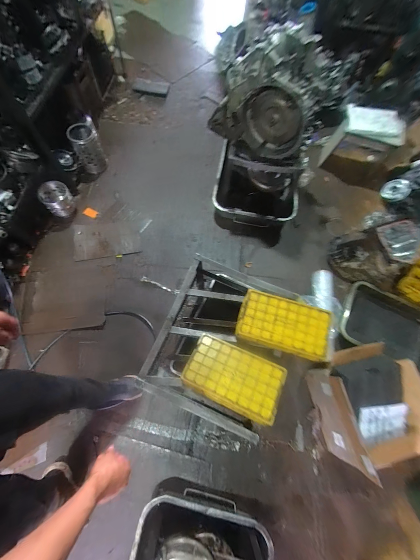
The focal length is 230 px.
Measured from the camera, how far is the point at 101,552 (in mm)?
910

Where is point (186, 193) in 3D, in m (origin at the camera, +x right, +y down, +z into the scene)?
(-0.169, -0.636, 1.695)

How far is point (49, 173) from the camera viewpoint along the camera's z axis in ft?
5.045

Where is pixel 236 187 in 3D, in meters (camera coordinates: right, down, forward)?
(0.168, -0.594, 1.474)

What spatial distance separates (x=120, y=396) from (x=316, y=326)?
0.928 metres

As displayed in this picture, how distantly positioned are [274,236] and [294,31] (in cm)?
97.1

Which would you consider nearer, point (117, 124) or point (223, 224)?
point (223, 224)

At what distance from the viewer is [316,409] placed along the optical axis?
1138 mm

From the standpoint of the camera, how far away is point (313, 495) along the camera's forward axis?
3.335 ft

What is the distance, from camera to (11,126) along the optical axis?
1.234 m

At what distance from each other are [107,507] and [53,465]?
0.290 m

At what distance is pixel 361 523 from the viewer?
38.36 inches

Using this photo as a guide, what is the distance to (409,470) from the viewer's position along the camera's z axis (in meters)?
1.157

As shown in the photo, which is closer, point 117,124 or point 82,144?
point 82,144

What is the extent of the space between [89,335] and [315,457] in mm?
1264

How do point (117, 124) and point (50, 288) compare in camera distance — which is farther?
point (117, 124)

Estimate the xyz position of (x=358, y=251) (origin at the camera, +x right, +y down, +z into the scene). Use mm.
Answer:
(913, -176, 1420)

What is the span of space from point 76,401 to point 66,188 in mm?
1317

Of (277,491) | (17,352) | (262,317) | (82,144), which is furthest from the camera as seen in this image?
(82,144)

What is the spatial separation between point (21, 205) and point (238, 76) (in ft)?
4.759

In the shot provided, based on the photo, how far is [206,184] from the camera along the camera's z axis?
1.690 meters

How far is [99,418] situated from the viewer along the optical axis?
1.086 meters

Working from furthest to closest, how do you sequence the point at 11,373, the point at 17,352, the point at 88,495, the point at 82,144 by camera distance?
the point at 82,144 > the point at 17,352 > the point at 11,373 > the point at 88,495
